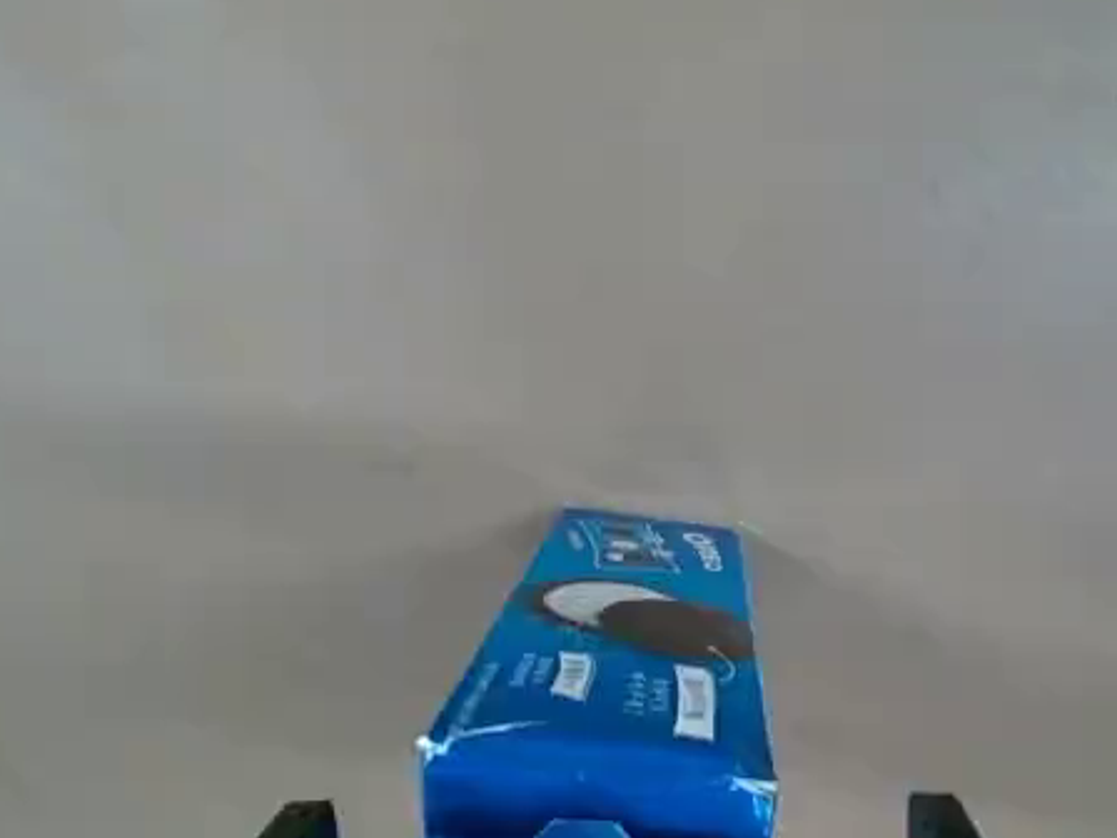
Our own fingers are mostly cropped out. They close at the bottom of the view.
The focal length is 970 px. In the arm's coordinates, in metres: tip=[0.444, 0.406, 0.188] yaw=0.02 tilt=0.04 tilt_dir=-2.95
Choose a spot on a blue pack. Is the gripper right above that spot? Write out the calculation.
Blue pack: pixel (597, 754)
Where the gripper would land: (636, 792)
Gap right in the image ≈ -0.007 m
Gap up in the image ≈ 0.005 m
Image right, in the arm's axes = (cos(yaw), sin(yaw)) = (cos(0.02), sin(0.02)) = (1.000, 0.020)
Image up, in the arm's axes = (-sin(yaw), cos(yaw)) = (-0.020, 1.000)
Move = gap right · image right + gap up · image up = -0.007 · (1.000, 0.020) + 0.005 · (-0.020, 1.000) = (-0.007, 0.005) m
Goal = tip + move = (0.444, 0.406) + (-0.007, 0.005) = (0.437, 0.411) m
Length of the move = √((-0.007)² + 0.005²) = 0.009 m
Lined up (within 0.02 m)? 0.009 < 0.02, so yes
